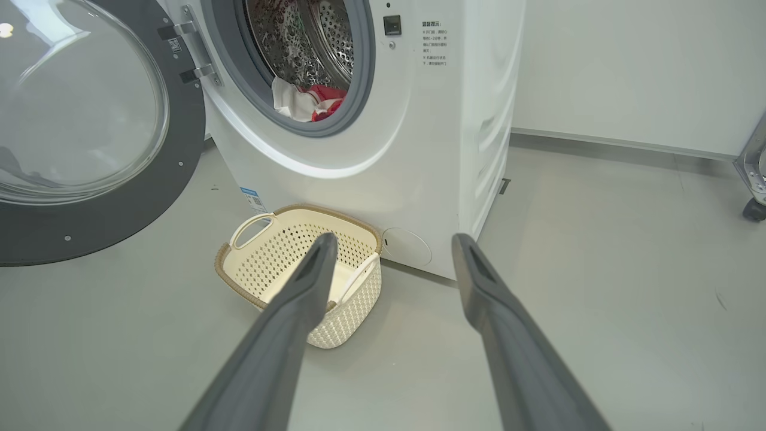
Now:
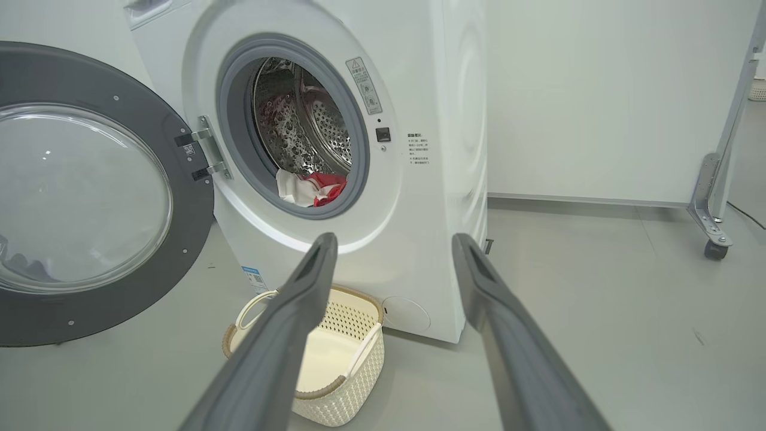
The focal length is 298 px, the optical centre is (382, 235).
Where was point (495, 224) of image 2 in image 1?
[515, 163]
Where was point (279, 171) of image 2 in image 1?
[275, 80]
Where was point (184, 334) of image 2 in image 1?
[185, 253]
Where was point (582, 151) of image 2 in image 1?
[629, 82]
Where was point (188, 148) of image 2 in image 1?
[173, 43]
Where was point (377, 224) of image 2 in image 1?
[381, 144]
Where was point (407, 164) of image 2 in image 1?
[420, 65]
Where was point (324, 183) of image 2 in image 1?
[325, 96]
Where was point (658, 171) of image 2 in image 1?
[712, 114]
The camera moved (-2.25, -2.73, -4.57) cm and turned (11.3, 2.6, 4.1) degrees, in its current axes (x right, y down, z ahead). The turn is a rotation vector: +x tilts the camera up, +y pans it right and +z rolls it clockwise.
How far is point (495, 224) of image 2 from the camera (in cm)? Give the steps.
Same point in image 1: (515, 163)
Lens distortion: small
Corrected for the turn = (515, 163) rotated by (-11.3, -2.6, -4.1) degrees = (492, 216)
Parallax in y = 216 - 224 = -8 px, too small to triangulate
Depth ≈ 105.9 cm
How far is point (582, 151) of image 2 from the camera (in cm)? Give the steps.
Same point in image 1: (629, 82)
Lens distortion: too large to triangulate
Depth ≈ 88.7 cm
